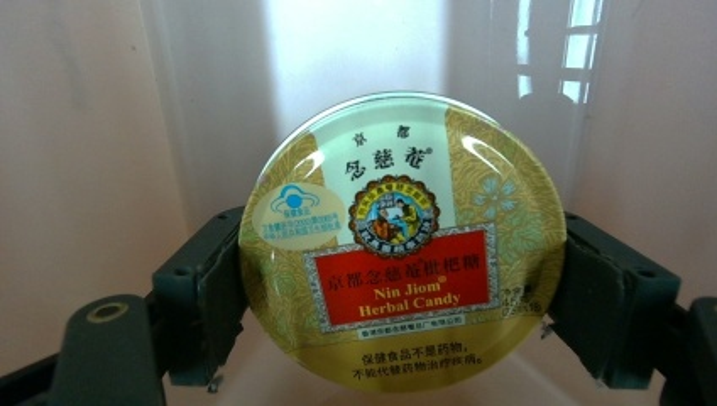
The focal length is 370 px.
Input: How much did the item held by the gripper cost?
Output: Can't tell from the photo
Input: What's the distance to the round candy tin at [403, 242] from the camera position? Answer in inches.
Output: 2.7 in
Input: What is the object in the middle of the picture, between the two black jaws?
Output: A tin of herbal candy
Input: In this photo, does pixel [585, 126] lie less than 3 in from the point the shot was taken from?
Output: no
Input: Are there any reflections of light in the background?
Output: Yes, bright reflections show on the shiny surface behind, including some at the upper right.
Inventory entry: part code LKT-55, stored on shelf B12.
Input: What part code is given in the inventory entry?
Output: LKT-55
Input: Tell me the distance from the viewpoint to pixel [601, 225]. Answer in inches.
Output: 5.5 in
